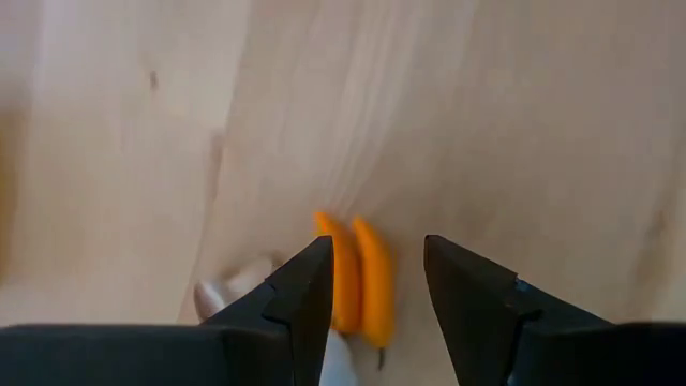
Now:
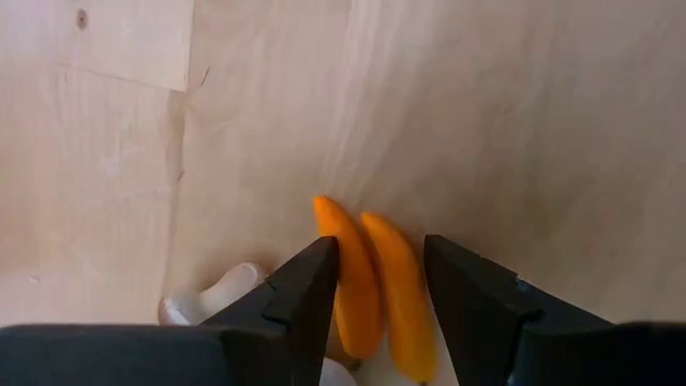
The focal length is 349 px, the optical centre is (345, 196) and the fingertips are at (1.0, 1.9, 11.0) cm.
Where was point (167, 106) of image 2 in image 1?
[211, 144]
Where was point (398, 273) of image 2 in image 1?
[376, 262]
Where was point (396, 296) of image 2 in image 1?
[372, 282]
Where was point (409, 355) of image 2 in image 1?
[375, 323]
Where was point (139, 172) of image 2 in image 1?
[183, 191]
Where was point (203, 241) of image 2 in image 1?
[226, 242]
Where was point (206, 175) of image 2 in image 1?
[234, 194]
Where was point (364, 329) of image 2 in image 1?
[349, 308]
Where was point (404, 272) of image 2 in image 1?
[380, 262]
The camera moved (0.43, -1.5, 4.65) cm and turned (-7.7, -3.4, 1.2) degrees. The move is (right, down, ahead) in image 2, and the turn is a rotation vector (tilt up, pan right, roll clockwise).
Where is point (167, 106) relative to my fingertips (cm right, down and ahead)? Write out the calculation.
In image 1: (211, 144)
Lens distortion: small
Corrected for the turn = (211, 144) rotated by (7.7, 3.4, -1.2) degrees = (229, 99)
Shift in x = 229 − 167 = 62 px
Pixels from centre = 229 − 345 = -116 px
Depth = (focal length × move right − pixels from centre × move ahead) / shift = (349 × 0.43 − (-116) × 4.65) / 62 = (150.07 − (-539.4)) / 62 = 689.47 / 62 = 11.1 cm
Right of the camera = (x − centre x) × depth / focal length = (167 − 345) × 11.1 / 349 = -5.7 cm
Down from the camera = (y − centre y) × depth / focal length = (106 − 196) × 11.1 / 349 = -2.9 cm
Offset = (right, down, depth) − fingertips = (-5.7, -2.9, 11.1) − (1.0, 1.9, 11.0) = (-6.7, -4.8, 0.1) cm
Between the fingers? no
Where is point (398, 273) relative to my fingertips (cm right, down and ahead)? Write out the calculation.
In image 1: (376, 262)
Lens distortion: small
Corrected for the turn = (376, 262) rotated by (7.7, 3.4, -1.2) degrees = (397, 214)
Shift in y = 214 − 273 = -59 px
Pixels from centre = 214 − 196 = 18 px
Depth = (focal length × move down − pixels from centre × move ahead) / shift = (349 × (-1.5) − 18 × 4.65) / (-59) = (-523.5 − 83.7) / (-59) = -607.2 / (-59) = 10.3 cm
Right of the camera = (x − centre x) × depth / focal length = (398 − 345) × 10.3 / 349 = 1.6 cm
Down from the camera = (y − centre y) × depth / focal length = (273 − 196) × 10.3 / 349 = 2.3 cm
Offset = (right, down, depth) − fingertips = (1.6, 2.3, 10.3) − (1.0, 1.9, 11.0) = (0.6, 0.4, -0.7) cm
Between the fingers? yes
